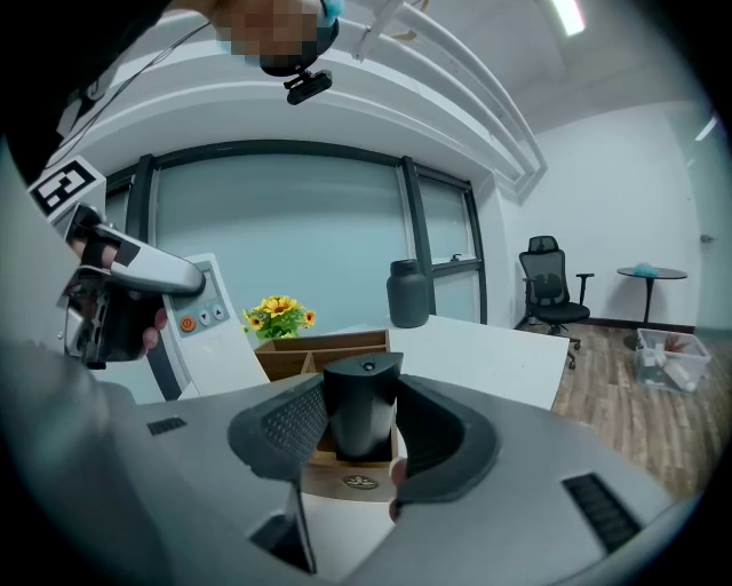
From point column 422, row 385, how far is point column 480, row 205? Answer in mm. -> 2024 mm
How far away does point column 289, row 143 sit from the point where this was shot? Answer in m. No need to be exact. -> 0.77 m
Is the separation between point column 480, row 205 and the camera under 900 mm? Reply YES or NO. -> NO
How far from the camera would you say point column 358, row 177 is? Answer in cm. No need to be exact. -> 104 cm
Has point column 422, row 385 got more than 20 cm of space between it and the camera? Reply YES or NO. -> NO
